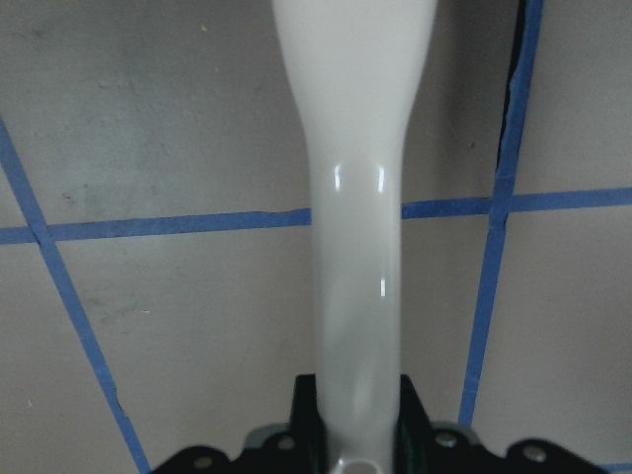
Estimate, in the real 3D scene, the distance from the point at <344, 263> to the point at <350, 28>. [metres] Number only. 0.059
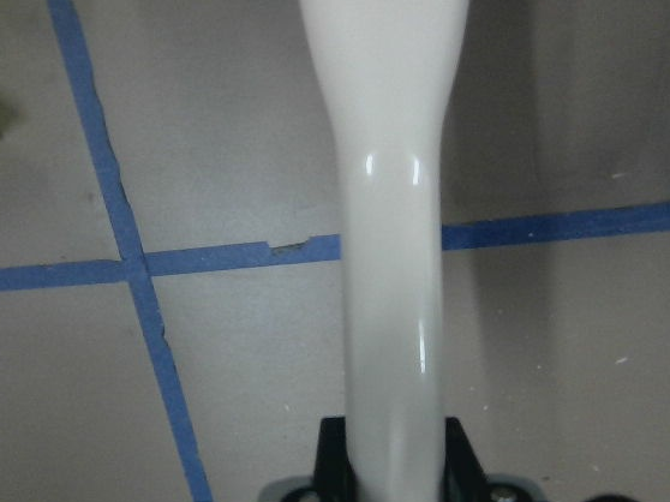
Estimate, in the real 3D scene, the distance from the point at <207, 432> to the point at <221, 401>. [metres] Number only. 0.019
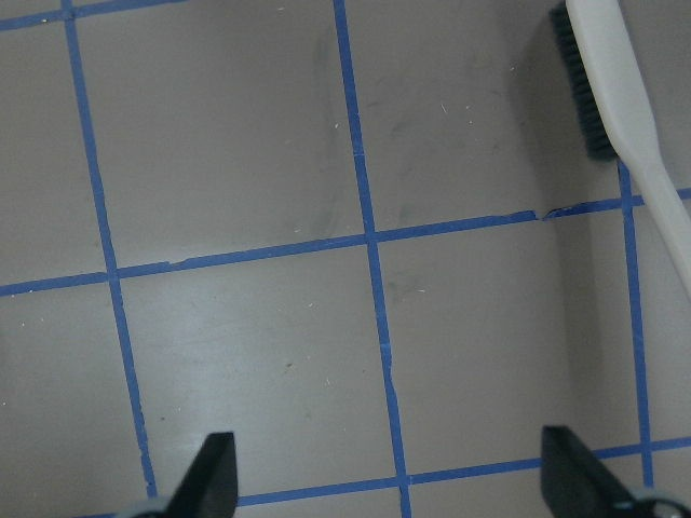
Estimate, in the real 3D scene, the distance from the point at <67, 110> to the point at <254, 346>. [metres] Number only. 0.277
